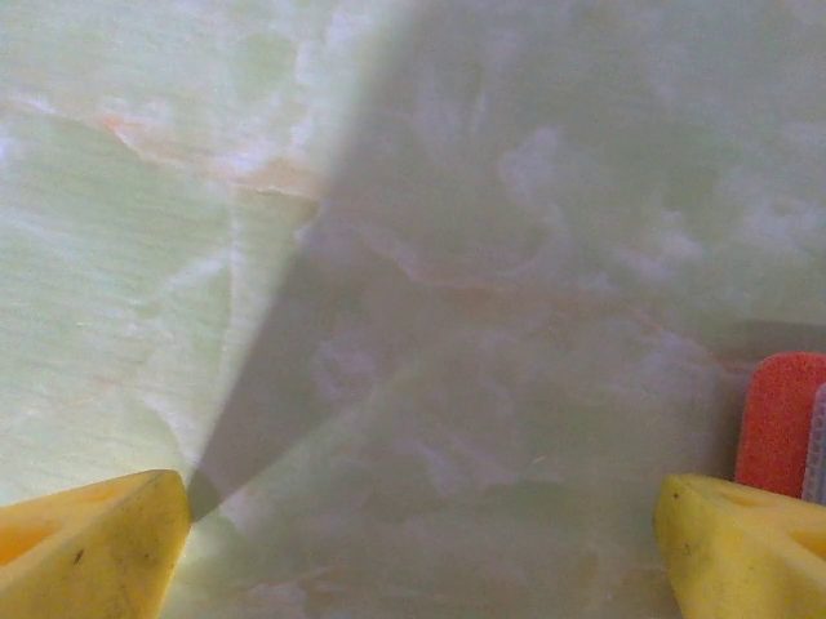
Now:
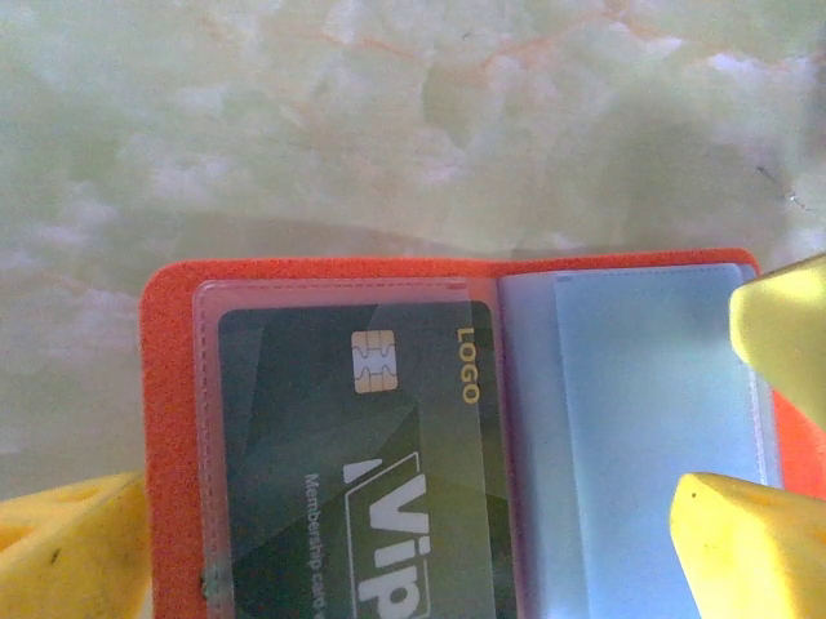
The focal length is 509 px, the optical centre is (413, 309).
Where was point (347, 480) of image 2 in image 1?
out of view
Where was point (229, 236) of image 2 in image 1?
[809, 299]
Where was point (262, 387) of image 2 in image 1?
moved
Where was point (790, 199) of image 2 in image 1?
out of view
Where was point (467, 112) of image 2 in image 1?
out of view
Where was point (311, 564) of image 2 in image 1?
out of view
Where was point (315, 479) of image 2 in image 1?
out of view
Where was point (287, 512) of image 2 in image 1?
out of view
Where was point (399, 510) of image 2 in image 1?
out of view
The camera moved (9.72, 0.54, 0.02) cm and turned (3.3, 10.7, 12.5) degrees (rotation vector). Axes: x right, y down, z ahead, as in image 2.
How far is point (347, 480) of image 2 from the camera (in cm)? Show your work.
Same point in image 1: out of view, so can't triangulate
Depth by eye: about 9.0 cm
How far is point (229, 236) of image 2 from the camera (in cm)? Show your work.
Same point in image 1: (809, 299)
Lens distortion: small
With the camera's turn undone = (809, 299) rotated by (-3.3, -10.7, -12.5) degrees = (667, 262)
Parallax in x = 667 - 229 = 438 px
Pixels from centre = 667 - 413 = 254 px
Depth = (focal length * move right - pixels from centre * move ahead) / parallax = (509 * 9.72 - 254 * 0.02) / 438 = (4947.48 - 5.08) / 438 = 4942.4 / 438 = 11.3 cm
